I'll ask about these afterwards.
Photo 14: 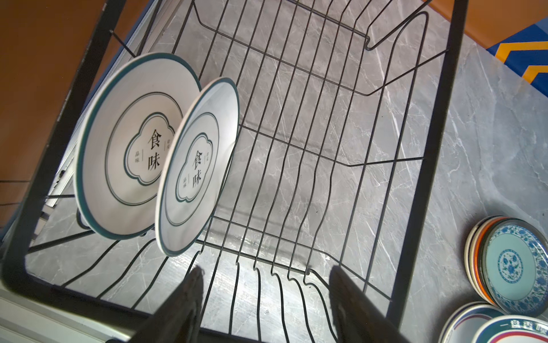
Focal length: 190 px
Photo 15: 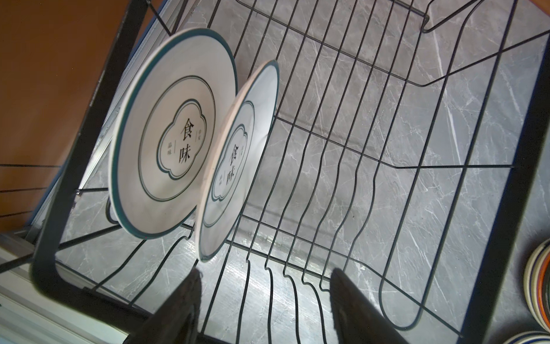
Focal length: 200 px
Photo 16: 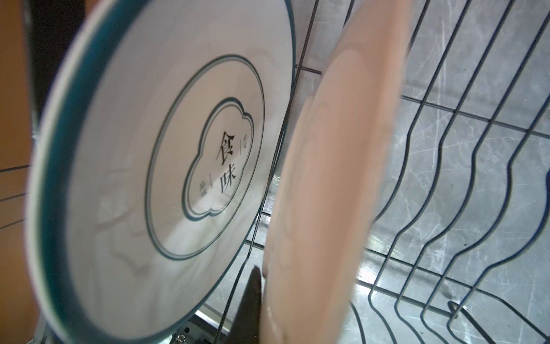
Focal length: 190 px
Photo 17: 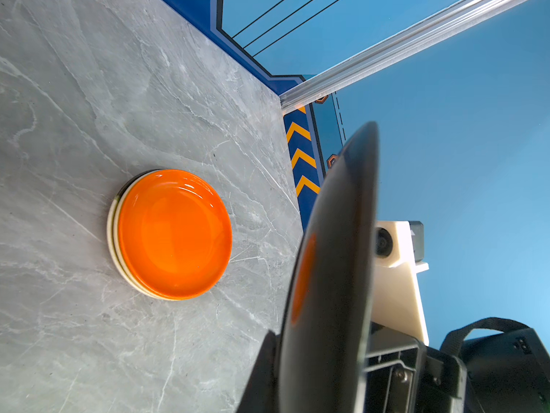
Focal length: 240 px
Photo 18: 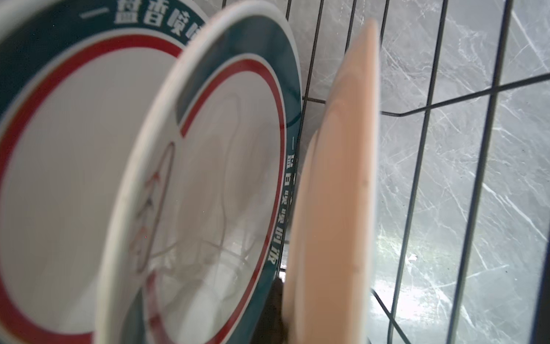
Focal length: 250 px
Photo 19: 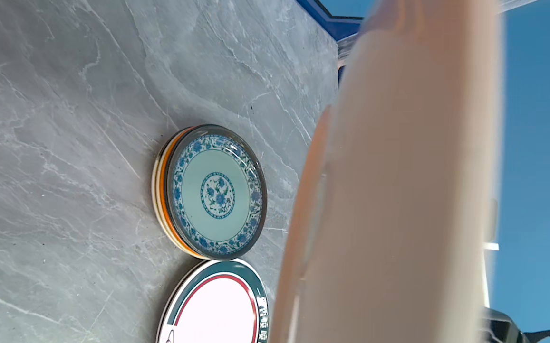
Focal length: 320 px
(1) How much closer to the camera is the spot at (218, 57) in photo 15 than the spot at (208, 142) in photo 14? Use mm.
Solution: 42mm
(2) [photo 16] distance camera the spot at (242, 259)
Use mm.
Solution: approx. 245mm
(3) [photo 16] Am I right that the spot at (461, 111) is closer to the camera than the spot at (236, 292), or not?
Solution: yep
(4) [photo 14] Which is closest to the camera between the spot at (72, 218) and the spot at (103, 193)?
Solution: the spot at (103, 193)
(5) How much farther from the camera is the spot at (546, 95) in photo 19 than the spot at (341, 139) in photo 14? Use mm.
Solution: 247mm
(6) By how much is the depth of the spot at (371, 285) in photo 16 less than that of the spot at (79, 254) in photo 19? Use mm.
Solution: 70mm
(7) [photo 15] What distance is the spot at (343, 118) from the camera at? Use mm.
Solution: approx. 299mm
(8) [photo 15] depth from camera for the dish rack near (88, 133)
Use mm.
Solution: approx. 119mm
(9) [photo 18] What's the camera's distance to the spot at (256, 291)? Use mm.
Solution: approx. 168mm
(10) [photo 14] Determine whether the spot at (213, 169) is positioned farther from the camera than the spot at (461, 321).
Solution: nope
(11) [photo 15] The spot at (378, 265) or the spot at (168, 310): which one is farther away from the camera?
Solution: the spot at (378, 265)
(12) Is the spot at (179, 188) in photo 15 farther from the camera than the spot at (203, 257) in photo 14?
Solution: nope
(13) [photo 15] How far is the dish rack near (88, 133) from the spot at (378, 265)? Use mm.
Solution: approx. 371mm
